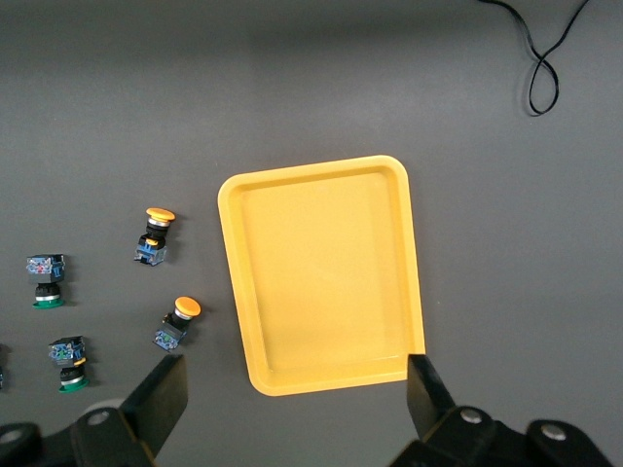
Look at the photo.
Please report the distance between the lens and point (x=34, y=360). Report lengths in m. The distance between the lens and point (x=34, y=360) is 0.596 m.
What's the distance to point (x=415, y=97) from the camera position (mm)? The z-distance from the camera to point (x=415, y=97) is 531 mm.
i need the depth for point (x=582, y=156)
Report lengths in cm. The z-distance from the camera to point (x=582, y=156) is 53.9 cm.
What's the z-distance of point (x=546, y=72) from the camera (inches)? The estimated depth of point (x=546, y=72) from the camera is 20.6 in.
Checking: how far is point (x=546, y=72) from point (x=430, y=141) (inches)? A straight line from point (x=546, y=72) to point (x=430, y=141) would be 7.3 in long.
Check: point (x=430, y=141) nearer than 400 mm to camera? no
